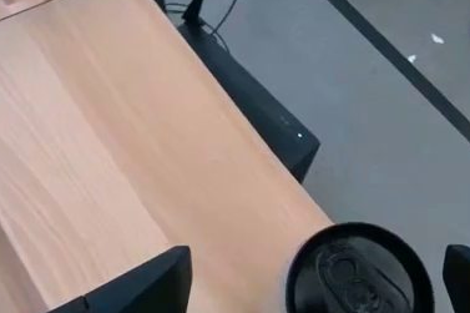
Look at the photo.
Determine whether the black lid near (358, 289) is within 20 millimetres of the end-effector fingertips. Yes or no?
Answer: No.
